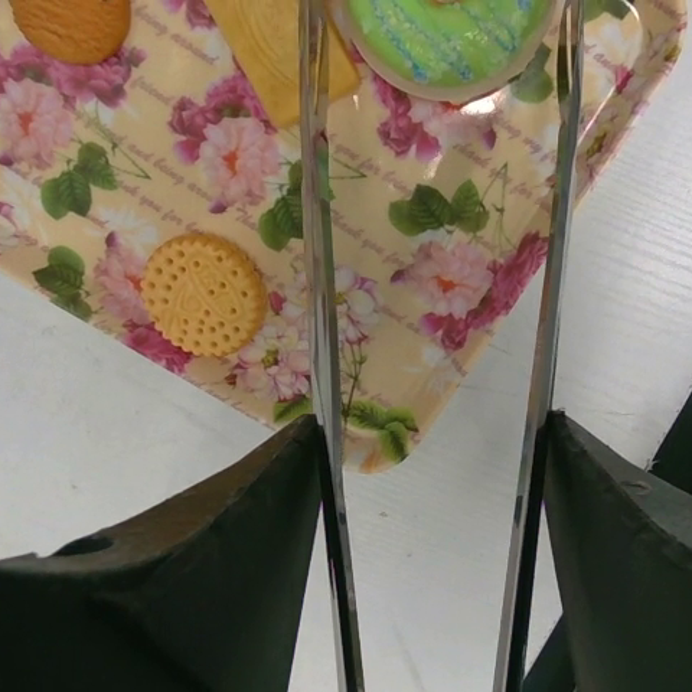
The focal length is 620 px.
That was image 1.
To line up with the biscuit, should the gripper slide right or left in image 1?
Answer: left
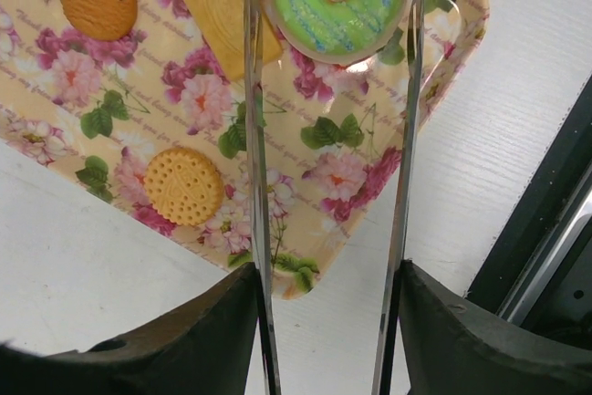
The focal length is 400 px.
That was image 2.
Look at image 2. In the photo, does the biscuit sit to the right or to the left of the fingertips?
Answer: left
